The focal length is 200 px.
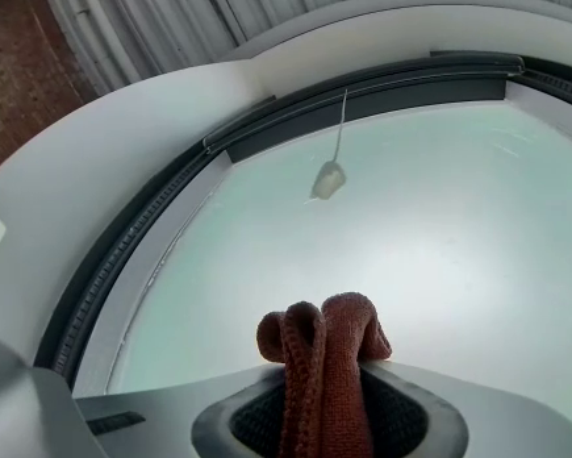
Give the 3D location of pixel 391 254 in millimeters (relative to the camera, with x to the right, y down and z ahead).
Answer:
(87, 20, 149)

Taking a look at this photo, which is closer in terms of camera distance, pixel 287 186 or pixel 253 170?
pixel 287 186

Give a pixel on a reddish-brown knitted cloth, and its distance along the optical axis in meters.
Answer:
(325, 328), 0.079 meters

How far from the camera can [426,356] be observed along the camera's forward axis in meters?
0.08

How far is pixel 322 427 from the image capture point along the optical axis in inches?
1.97

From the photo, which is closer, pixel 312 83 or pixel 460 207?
pixel 460 207

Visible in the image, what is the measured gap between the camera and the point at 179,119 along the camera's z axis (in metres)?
0.58

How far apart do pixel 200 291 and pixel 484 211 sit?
13.01 inches

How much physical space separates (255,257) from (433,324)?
19.5 centimetres

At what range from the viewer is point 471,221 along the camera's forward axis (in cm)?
12.7

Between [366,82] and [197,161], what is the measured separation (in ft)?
1.44

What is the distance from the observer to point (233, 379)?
13.9 centimetres

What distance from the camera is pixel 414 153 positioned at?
24.2 cm

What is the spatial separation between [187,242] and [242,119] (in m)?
0.34

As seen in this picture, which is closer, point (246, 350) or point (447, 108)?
point (246, 350)

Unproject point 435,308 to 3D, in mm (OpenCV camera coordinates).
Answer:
(98, 52, 100)

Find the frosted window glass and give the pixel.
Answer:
[506, 230]

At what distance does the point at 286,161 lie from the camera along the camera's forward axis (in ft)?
1.41

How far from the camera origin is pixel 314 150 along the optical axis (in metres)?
0.40
